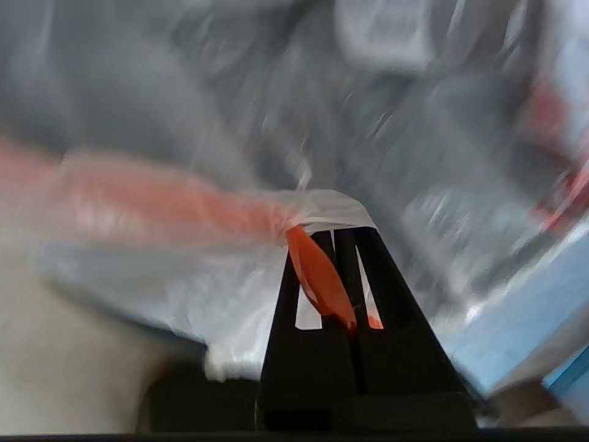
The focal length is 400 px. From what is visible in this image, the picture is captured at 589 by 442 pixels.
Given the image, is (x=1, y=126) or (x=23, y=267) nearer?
(x=1, y=126)

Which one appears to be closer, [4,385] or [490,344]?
[4,385]

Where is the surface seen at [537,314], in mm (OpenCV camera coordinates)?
(582, 223, 953)

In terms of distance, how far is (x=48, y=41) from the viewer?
316mm

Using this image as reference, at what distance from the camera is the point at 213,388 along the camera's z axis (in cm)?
55.4

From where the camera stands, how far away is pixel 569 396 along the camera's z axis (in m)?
1.187

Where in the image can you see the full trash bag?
[177,123]

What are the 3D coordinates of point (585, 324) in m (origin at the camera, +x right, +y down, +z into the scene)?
(0.788, 0.280, 1.075)

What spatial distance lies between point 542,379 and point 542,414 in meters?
0.113

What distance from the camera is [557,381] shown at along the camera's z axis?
3.975 feet

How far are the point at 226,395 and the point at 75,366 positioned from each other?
0.723ft

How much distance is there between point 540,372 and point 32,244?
4.308 ft

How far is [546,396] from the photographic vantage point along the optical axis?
1.162 m

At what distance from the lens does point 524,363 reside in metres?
1.082

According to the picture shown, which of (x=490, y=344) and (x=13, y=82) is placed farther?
(x=490, y=344)

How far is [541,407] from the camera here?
1.133 metres

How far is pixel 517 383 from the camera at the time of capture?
1152 millimetres

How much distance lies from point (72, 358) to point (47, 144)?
1.080 ft
